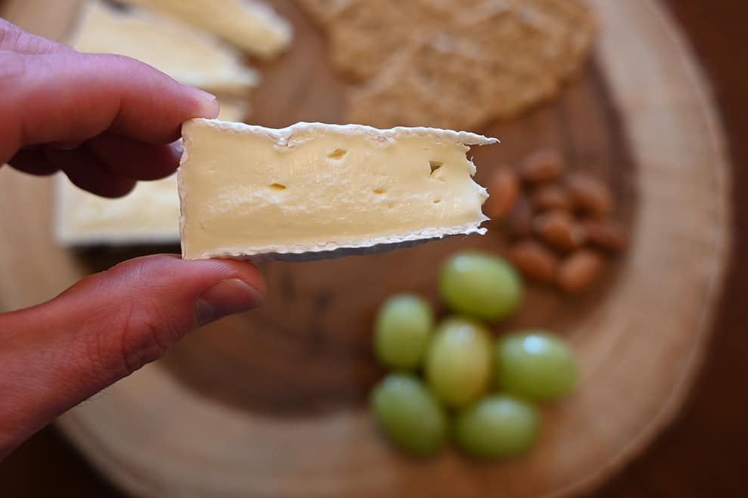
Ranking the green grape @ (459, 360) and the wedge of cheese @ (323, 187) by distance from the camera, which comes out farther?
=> the green grape
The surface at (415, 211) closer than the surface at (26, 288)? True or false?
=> true
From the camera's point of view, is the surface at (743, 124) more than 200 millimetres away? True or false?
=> true
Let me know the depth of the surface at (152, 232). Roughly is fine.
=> about 242 millimetres
